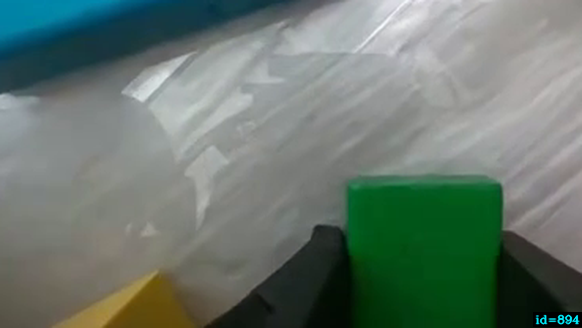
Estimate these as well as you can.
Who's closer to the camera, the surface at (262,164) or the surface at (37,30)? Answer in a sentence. The nearer one is the surface at (37,30).
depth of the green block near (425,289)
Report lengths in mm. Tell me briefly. Looks like 90 millimeters.
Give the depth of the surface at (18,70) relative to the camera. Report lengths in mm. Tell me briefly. Maybe 94 millimeters.
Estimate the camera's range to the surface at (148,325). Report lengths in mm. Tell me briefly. Close to 98 millimeters.
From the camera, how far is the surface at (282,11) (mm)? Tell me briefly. 105 millimeters.
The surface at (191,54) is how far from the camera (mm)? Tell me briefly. 107 millimeters, roughly.
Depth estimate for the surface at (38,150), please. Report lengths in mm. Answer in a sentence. The depth is 112 millimeters.
